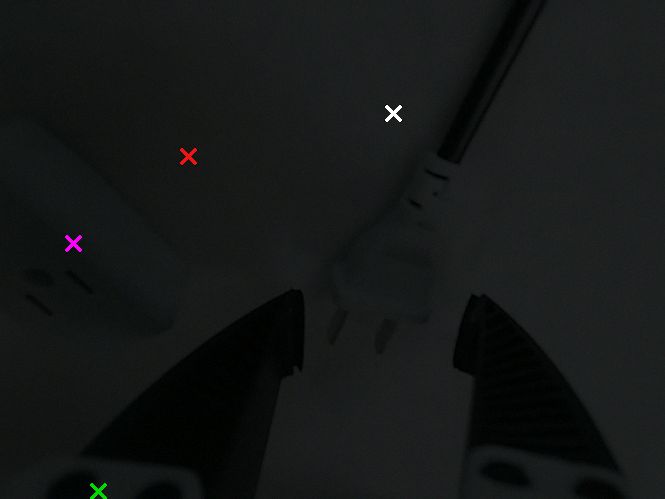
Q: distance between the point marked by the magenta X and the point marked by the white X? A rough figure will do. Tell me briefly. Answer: Roughly 8 centimeters.
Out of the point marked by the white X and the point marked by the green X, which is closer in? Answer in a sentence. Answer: That's the point marked by the green X.
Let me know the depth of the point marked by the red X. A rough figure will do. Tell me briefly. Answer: Maybe 11 centimeters.
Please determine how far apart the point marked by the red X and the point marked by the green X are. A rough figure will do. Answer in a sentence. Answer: They're about 7 centimeters apart.
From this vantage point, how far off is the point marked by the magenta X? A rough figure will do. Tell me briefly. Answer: Estimated at 12 centimeters.
